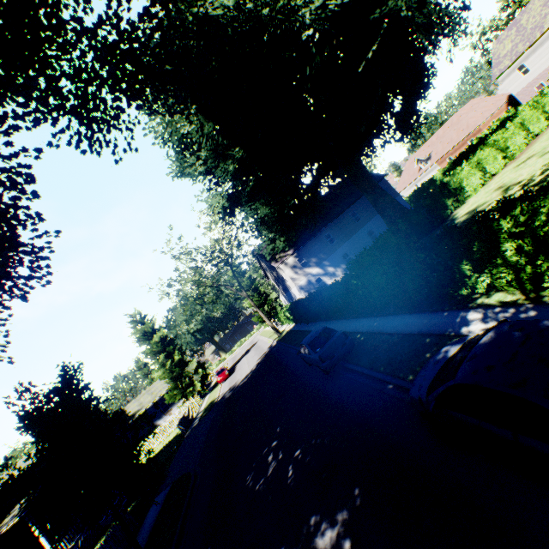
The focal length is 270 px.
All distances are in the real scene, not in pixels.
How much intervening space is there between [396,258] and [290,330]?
72.6 feet

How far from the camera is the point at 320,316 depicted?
22984 mm

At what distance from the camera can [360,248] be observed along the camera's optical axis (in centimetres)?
3669

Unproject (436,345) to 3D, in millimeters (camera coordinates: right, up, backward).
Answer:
(4772, -2089, -8102)

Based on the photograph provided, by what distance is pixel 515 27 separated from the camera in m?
37.2

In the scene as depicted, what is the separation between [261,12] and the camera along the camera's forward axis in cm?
1180

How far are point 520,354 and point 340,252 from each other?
3330 centimetres

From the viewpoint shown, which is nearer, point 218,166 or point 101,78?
point 101,78

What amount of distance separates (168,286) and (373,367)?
29.5 metres

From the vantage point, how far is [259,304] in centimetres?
5181

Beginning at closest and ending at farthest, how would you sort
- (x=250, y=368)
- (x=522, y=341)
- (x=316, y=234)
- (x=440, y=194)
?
(x=522, y=341)
(x=440, y=194)
(x=250, y=368)
(x=316, y=234)

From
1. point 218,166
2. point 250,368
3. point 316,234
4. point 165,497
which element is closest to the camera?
point 165,497

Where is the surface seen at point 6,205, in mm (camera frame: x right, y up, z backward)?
(-11536, 2972, -11812)

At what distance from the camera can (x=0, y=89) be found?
12.7m

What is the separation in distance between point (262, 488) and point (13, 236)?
13208 millimetres

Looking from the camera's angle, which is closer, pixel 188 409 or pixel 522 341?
pixel 522 341

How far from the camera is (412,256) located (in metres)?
10.1

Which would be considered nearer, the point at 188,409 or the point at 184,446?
the point at 184,446

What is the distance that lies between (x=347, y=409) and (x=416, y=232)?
17675mm

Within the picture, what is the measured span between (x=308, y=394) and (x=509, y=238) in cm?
945

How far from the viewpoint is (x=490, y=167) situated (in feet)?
71.5

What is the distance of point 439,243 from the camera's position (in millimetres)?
9055

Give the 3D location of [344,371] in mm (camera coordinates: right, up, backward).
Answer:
(2975, -4106, -11680)
